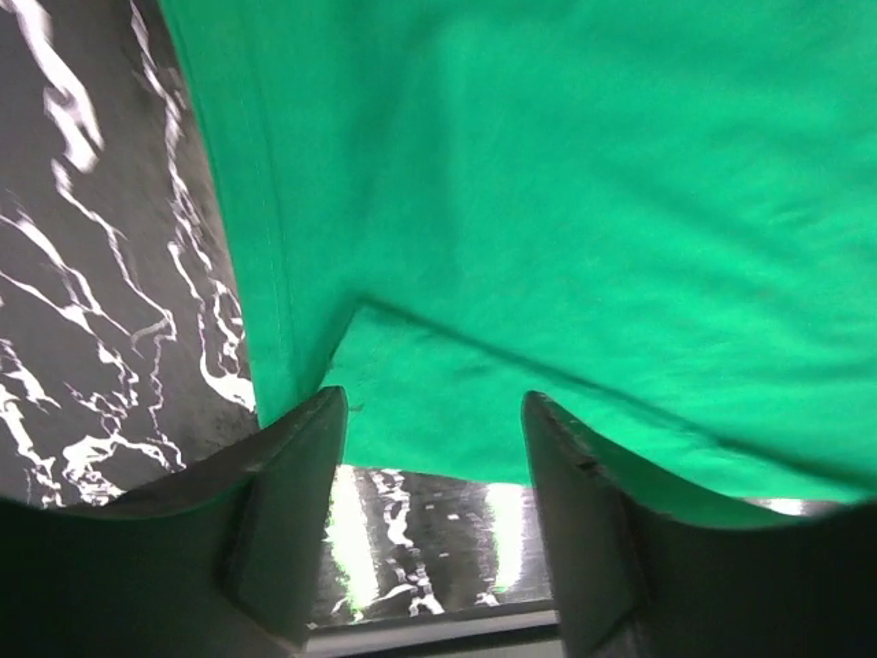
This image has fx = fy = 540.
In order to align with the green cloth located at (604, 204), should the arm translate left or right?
Right
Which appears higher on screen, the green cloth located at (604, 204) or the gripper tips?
The green cloth located at (604, 204)
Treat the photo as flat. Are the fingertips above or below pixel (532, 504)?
Above
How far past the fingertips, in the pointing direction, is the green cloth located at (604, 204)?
About 90mm
